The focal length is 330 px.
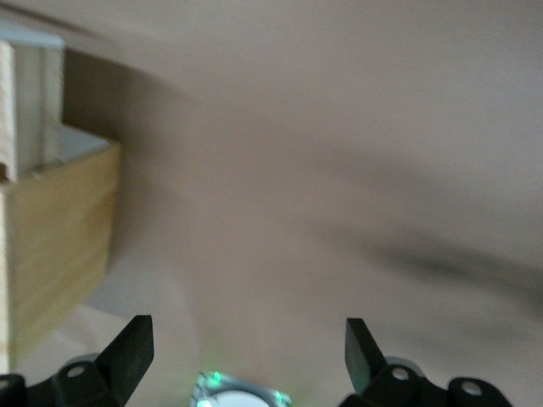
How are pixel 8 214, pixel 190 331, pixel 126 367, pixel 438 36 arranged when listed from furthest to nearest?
pixel 190 331 > pixel 438 36 > pixel 8 214 > pixel 126 367

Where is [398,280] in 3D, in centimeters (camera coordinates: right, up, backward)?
(20.4, -12.4, -53.7)

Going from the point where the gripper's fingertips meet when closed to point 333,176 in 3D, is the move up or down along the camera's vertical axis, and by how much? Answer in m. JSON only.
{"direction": "up", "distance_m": 0.101}

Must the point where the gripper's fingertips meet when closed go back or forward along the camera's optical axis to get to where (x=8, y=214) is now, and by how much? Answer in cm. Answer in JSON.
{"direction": "forward", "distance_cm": 14.5}

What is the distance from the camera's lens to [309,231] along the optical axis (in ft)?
1.71

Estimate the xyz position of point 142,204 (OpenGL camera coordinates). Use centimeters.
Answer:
(-21.3, 0.0, -53.0)

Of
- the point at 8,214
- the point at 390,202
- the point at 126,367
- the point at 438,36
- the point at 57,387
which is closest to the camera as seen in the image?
the point at 57,387

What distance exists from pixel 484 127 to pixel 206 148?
0.38 metres

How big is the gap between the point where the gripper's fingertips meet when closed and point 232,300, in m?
0.44

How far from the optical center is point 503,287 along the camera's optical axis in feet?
1.71

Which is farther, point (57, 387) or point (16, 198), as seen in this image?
point (16, 198)

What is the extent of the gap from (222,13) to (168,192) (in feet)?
0.87

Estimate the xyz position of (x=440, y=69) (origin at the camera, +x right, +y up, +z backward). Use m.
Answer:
(0.209, 0.170, -0.408)

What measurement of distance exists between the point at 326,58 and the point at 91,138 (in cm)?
34.6

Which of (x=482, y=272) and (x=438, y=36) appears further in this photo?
(x=482, y=272)

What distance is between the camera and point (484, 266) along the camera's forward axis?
511mm

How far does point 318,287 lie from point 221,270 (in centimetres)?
16.8

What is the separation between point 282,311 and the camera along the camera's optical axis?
586mm

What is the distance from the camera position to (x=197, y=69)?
1.440 ft

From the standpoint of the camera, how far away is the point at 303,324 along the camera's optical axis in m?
0.59

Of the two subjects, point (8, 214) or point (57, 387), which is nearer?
point (57, 387)

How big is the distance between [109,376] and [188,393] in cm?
68.7

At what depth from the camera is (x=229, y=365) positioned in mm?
655

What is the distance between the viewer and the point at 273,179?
492mm

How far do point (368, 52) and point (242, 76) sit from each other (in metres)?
0.17

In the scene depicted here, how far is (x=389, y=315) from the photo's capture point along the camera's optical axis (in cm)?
56.5

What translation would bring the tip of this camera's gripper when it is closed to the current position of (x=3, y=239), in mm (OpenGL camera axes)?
(-248, 26, -149)
